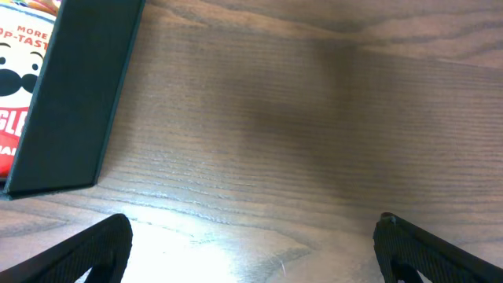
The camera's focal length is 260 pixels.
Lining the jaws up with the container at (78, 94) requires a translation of 0.114 m left and 0.029 m up.
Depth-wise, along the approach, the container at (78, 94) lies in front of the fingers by 0.092 m.
